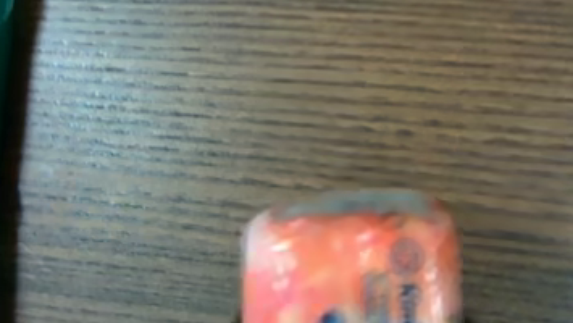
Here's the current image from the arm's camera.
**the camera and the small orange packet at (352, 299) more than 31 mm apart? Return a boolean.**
true

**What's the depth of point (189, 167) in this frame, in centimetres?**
It's about 12.1 cm away.

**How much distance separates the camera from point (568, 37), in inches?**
Depth: 4.1 in.

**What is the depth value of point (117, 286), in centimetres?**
Approximately 12.4 cm.

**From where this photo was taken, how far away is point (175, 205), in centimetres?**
Maybe 12.2 cm.

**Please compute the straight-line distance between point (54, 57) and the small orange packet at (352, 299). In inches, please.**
Just about 3.9 in.

